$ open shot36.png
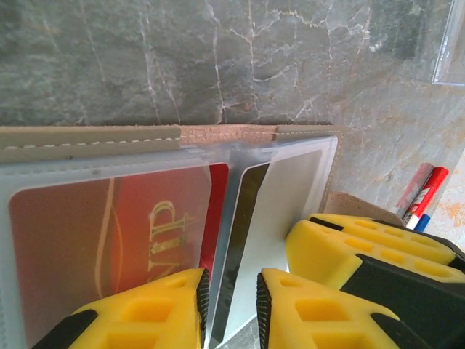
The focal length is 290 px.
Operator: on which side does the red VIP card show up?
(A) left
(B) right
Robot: A
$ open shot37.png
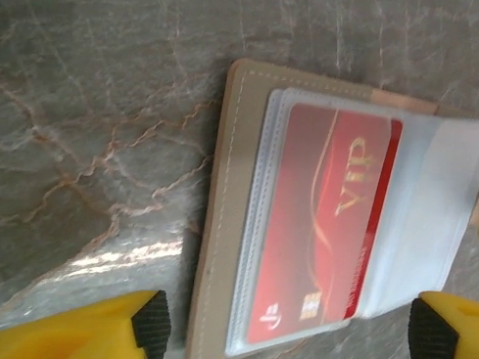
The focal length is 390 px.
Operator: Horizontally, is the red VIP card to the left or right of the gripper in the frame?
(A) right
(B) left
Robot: A
